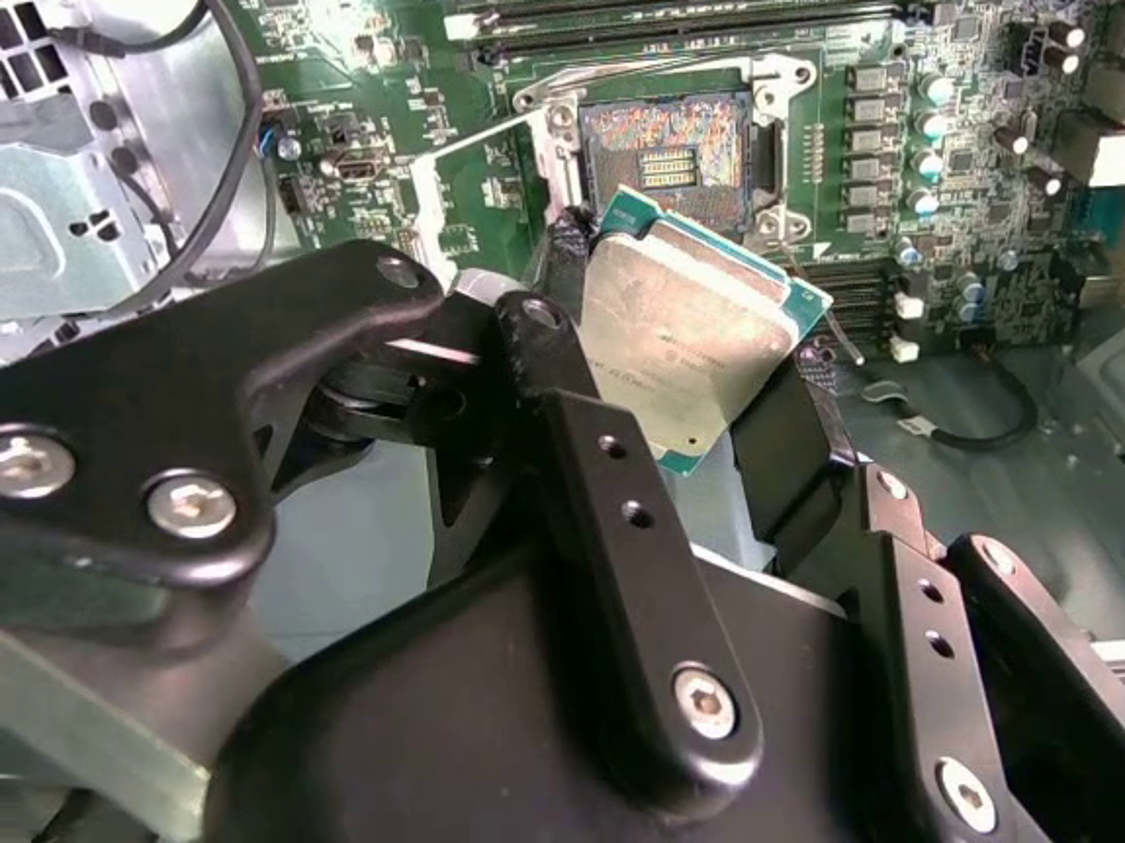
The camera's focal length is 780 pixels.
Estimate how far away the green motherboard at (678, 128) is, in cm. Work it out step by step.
Real size: about 27.5 cm
Opposite edges: (278, 128), (1057, 128)
Size in the image = 1057 - 278 = 779 px
Depth = focal length * real size / size in the image = 780 * 27.5 / 779 = 27.5 cm
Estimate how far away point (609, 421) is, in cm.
9.4
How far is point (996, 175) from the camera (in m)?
0.28
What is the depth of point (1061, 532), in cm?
24.4
